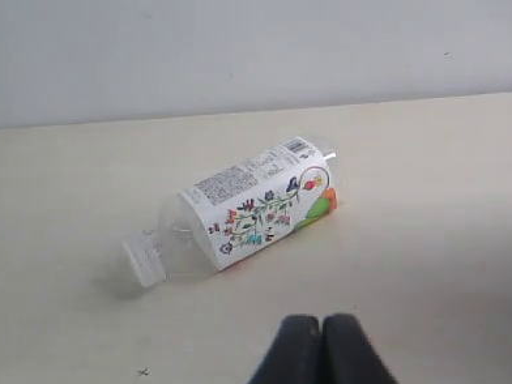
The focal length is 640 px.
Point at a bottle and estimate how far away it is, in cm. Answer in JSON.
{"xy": [243, 218], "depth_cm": 49.4}
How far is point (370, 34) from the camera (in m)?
0.68
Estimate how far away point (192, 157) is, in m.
0.69
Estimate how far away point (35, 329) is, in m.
0.51
